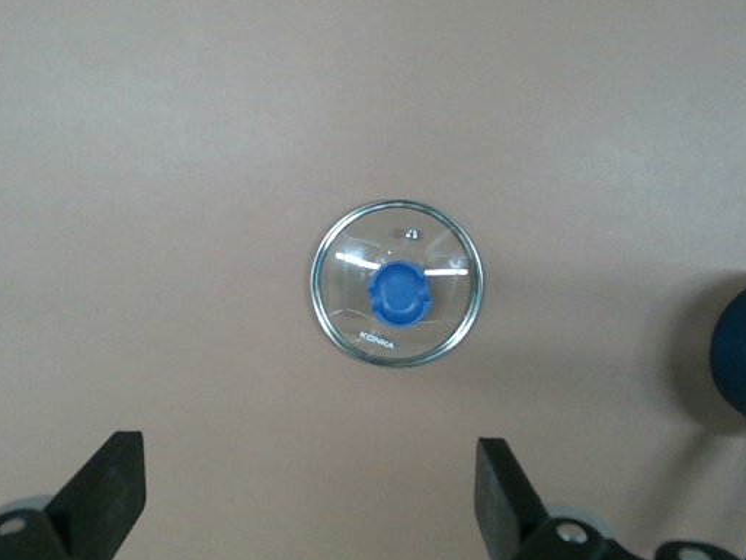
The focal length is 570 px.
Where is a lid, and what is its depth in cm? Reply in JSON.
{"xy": [396, 282], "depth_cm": 51.6}
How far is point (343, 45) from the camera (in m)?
0.55
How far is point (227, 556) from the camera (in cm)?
61.4
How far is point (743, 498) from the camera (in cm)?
59.9
